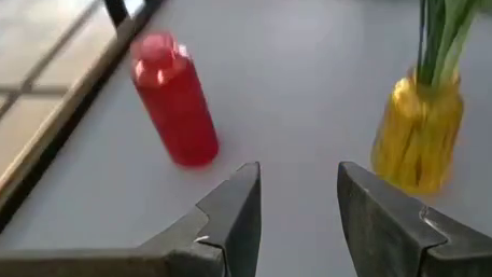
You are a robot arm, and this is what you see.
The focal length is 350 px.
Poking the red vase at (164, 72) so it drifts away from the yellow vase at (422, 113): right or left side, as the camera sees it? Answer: Right.
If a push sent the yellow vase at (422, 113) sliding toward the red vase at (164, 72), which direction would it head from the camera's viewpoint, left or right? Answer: Left.
